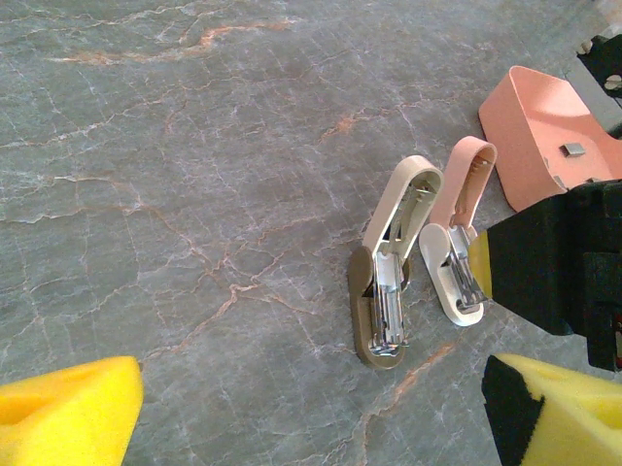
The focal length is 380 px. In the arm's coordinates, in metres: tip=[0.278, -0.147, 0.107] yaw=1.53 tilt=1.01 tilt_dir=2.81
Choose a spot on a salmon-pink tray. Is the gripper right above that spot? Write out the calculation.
Salmon-pink tray: pixel (544, 121)
Where the gripper would land: (227, 404)
Gap right in the image ≈ 0.292 m
Gap up in the image ≈ 0.266 m
Image right, in the arm's axes = (cos(yaw), sin(yaw)) = (cos(1.53), sin(1.53)) = (0.041, 0.999)
Image up, in the arm's axes = (-sin(yaw), cos(yaw)) = (-0.999, 0.041)
Move = gap right · image right + gap up · image up = 0.292 · (0.041, 0.999) + 0.266 · (-0.999, 0.041) = (-0.254, 0.303) m
New position = tip + move = (0.278, -0.147) + (-0.254, 0.303) = (0.024, 0.156) m
Distance to move = √((-0.254)² + 0.303²) = 0.395 m
Lined up (within 0.02 m)? 0.395 ≥ 0.02, so no
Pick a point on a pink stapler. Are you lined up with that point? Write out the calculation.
Pink stapler: pixel (457, 228)
Where the gripper would land: (227, 404)
Gap right in the image ≈ 0.132 m
Gap up in the image ≈ 0.104 m
Image right, in the arm's axes = (cos(yaw), sin(yaw)) = (cos(1.53), sin(1.53)) = (0.041, 0.999)
Image up, in the arm's axes = (-sin(yaw), cos(yaw)) = (-0.999, 0.041)
Move = gap right · image right + gap up · image up = 0.132 · (0.041, 0.999) + 0.104 · (-0.999, 0.041) = (-0.098, 0.136) m
New position = tip + move = (0.278, -0.147) + (-0.098, 0.136) = (0.180, -0.011) m
Distance to move = √((-0.098)² + 0.136²) = 0.168 m
Lined up (within 0.02 m)? 0.168 ≥ 0.02, so no
